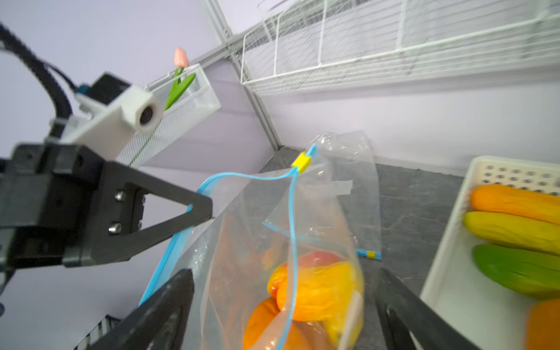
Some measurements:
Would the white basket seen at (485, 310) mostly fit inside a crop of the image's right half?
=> yes
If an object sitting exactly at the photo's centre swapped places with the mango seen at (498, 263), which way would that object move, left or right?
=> right
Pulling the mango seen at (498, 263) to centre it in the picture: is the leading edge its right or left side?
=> left
